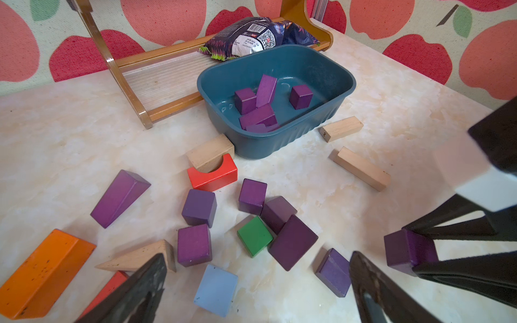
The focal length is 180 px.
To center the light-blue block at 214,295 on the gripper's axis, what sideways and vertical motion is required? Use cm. 3.5 centimetres left; 8.1 centimetres down
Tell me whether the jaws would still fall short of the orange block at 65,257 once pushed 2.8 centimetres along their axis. yes
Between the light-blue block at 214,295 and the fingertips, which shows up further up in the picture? the fingertips
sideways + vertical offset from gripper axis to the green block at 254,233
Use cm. 0.1 centimetres left; 7.3 centimetres down
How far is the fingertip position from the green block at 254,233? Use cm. approx. 11.0 centimetres
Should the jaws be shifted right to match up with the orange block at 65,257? no
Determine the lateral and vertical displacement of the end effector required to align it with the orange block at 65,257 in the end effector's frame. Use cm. 17.2 centimetres left; 6.2 centimetres down
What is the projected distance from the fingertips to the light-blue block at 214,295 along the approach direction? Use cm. approx. 2.6 centimetres
